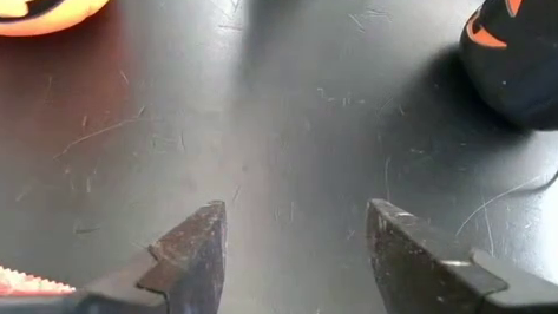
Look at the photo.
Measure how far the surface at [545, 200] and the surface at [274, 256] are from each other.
I'd say 287mm.
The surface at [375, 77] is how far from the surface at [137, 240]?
Estimated: 256mm.
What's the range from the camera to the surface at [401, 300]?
That's 87mm.
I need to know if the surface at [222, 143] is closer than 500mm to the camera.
Yes
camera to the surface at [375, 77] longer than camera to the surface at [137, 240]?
Yes
